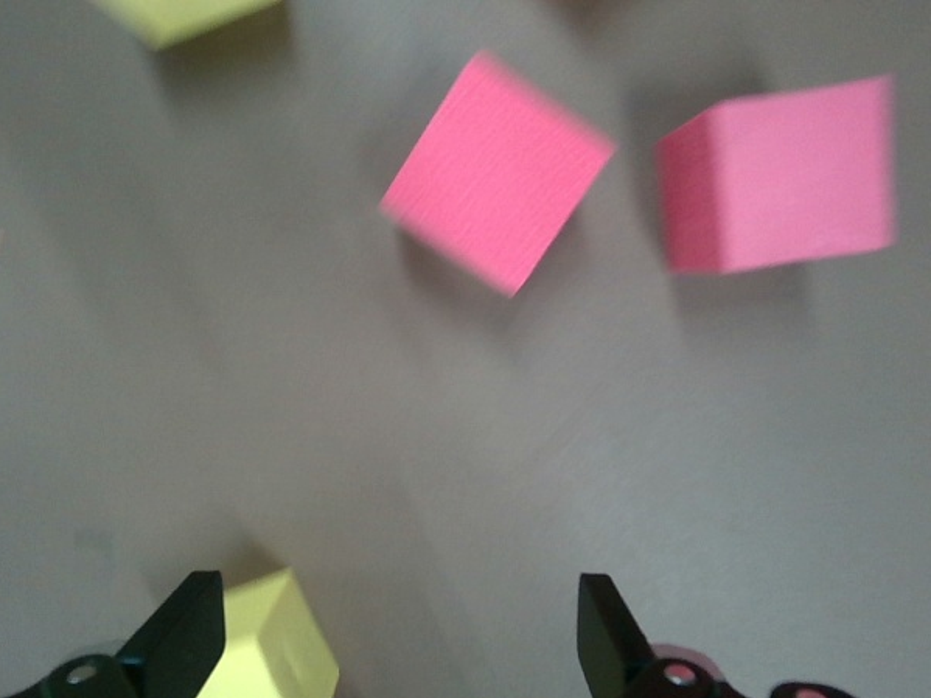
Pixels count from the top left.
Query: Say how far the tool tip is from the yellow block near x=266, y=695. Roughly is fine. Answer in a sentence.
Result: Distance from the claw tips to the yellow block near x=266, y=695 is estimated at 13 cm.
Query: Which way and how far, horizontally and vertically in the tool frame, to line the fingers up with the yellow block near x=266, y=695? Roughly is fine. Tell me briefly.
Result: It's 6 cm left and 8 cm down.
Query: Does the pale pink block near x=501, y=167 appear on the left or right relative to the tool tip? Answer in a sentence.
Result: Relative to the end effector, the pale pink block near x=501, y=167 falls on the right.
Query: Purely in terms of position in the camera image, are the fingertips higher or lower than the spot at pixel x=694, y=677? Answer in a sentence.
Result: The fingertips are higher in the camera image.
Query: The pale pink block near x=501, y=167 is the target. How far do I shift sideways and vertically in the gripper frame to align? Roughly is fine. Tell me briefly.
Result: It's 3 cm right and 13 cm up.
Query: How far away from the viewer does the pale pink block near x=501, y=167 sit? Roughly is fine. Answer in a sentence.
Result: The pale pink block near x=501, y=167 sits 21 cm from the camera.
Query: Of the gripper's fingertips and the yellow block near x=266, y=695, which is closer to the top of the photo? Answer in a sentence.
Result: The gripper's fingertips are closer to the top edge than the yellow block near x=266, y=695.
